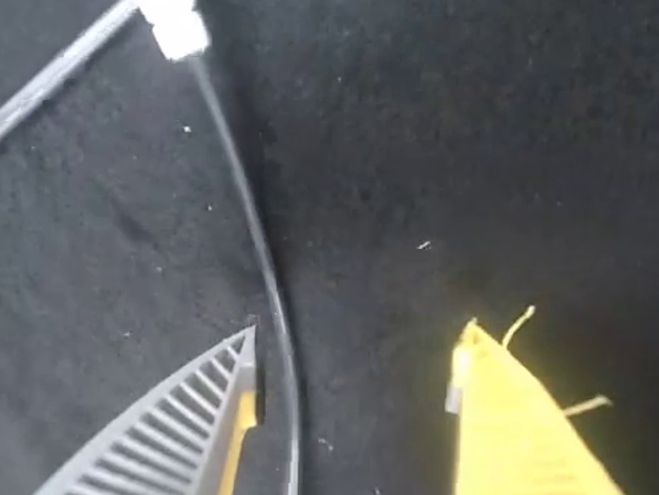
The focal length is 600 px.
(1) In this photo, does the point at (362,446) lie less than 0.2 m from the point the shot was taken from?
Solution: Yes.
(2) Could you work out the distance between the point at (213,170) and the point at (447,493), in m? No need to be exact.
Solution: 0.10 m.
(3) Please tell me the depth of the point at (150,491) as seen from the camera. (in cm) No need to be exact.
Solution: 8 cm.
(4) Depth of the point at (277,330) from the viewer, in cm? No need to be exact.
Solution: 15 cm.
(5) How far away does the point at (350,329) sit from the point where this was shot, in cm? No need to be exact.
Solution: 15 cm.
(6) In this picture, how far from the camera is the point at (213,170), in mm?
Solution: 147 mm.
